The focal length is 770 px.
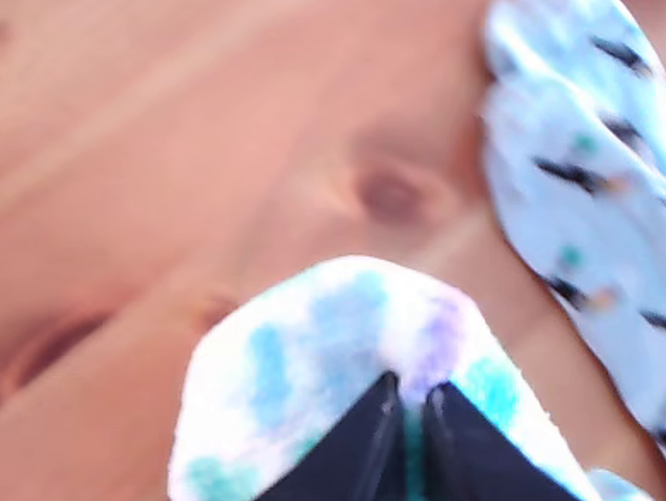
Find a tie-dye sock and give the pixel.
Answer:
[286,382]

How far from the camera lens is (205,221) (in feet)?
0.823

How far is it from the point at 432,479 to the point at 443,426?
0.038 feet

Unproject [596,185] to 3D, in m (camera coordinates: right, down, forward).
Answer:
(0.083, -0.020, 0.237)

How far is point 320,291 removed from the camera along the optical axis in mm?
136

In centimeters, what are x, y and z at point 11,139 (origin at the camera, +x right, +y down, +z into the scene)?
(-9.8, -3.4, 24.3)

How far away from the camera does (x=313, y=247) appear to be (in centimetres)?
25.6

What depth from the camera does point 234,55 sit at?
10.20 inches

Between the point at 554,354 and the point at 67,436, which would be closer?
the point at 67,436

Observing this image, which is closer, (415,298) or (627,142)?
(415,298)

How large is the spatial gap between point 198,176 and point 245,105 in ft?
0.094

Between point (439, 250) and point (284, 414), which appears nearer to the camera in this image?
point (284, 414)

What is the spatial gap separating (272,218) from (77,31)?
0.085 metres

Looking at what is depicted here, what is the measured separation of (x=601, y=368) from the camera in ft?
0.881

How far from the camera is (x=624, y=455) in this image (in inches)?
10.49

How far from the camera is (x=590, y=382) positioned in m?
0.267

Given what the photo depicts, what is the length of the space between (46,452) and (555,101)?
0.186 metres

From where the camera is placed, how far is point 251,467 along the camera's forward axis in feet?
0.431
